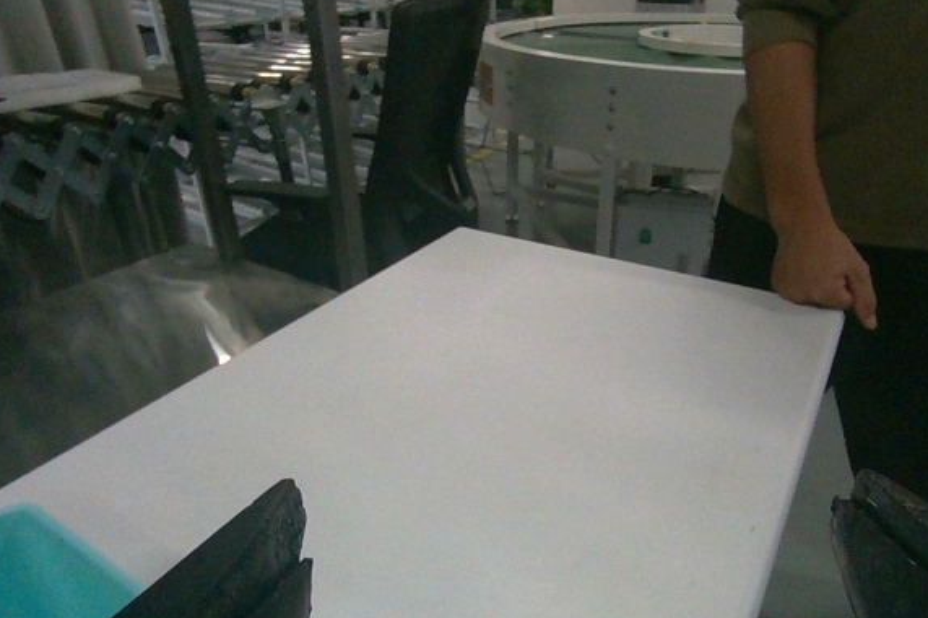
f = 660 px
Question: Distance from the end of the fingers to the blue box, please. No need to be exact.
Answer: 34cm

